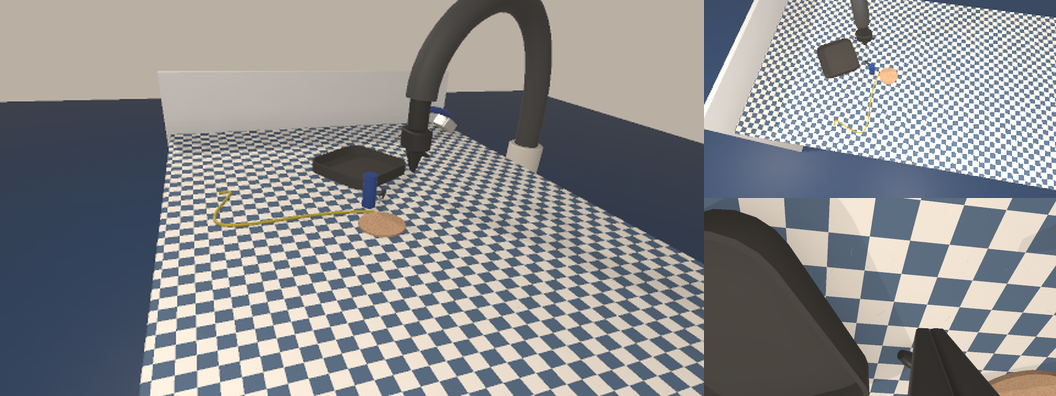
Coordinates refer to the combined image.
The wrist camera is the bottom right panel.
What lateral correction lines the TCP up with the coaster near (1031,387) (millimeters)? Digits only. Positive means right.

117

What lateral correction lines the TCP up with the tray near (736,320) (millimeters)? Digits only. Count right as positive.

-115

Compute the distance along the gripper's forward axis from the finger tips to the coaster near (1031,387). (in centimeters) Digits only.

3.9

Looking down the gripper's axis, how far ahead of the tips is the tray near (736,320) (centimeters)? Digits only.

3.7

